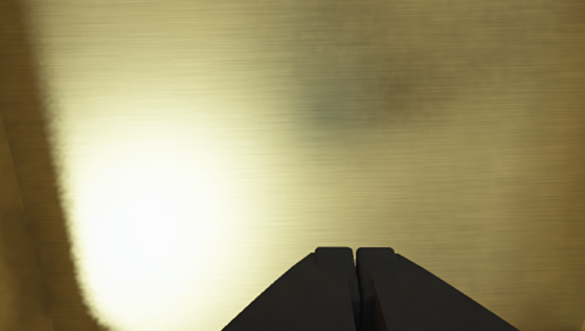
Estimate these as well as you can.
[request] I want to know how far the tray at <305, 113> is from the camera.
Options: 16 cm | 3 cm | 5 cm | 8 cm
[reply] 16 cm
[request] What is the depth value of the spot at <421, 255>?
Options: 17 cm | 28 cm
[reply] 17 cm
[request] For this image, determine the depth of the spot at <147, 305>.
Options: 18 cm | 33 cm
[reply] 18 cm
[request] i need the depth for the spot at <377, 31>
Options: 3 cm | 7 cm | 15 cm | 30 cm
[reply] 15 cm
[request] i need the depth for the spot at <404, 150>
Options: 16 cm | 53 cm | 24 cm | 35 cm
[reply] 16 cm
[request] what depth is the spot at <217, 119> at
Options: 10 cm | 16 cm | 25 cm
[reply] 16 cm
